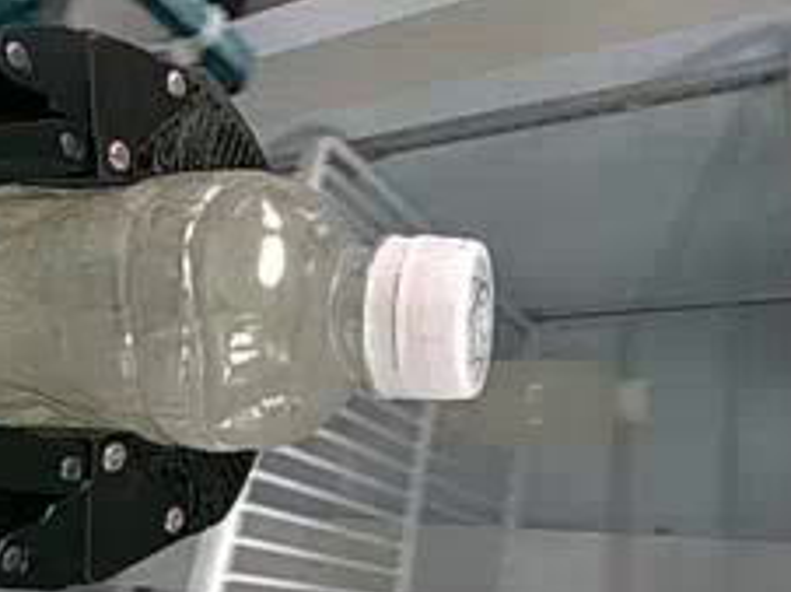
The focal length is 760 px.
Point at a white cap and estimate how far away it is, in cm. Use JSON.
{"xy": [432, 285], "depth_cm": 13.4}
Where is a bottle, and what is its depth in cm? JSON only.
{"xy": [173, 310], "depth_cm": 12.7}
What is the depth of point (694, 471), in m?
0.641
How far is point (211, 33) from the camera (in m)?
0.233
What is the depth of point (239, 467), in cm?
16.9
